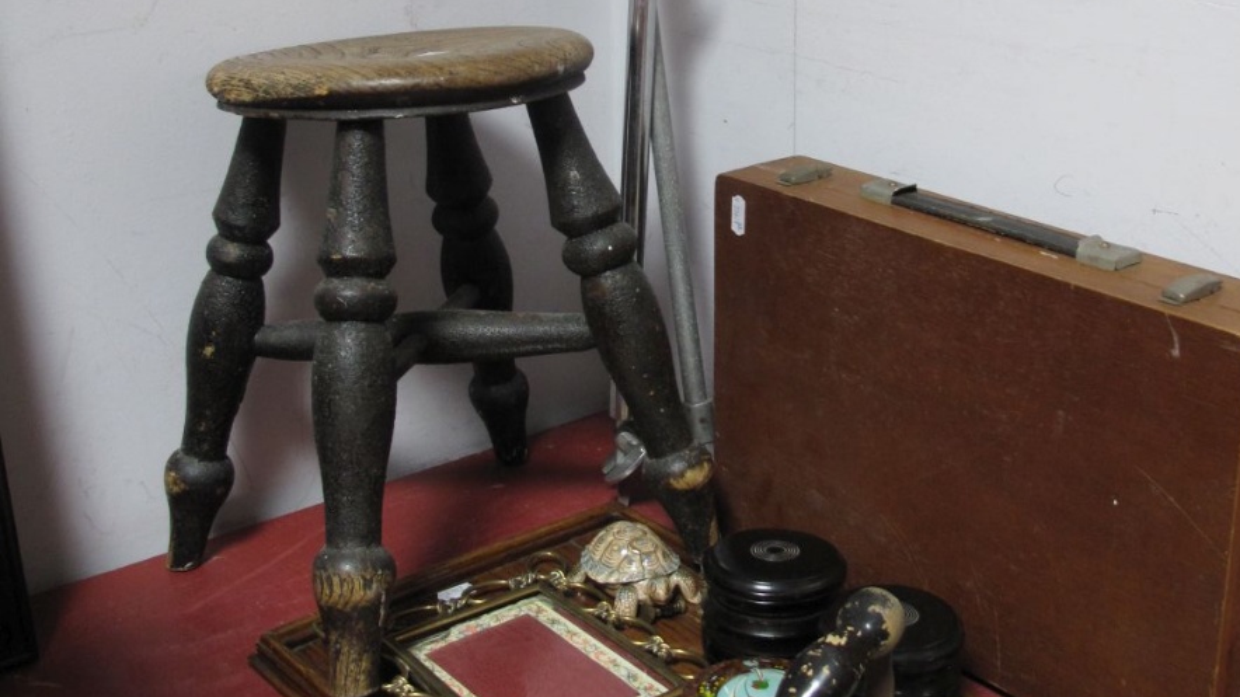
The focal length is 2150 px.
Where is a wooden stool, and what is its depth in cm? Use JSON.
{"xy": [413, 338], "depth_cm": 138.1}
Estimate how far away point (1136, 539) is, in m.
1.17
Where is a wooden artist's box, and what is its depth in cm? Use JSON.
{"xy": [1030, 450], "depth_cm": 122.0}
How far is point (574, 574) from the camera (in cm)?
140.9
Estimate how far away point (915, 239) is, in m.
1.26
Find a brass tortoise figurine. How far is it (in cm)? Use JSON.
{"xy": [637, 571], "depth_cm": 137.2}
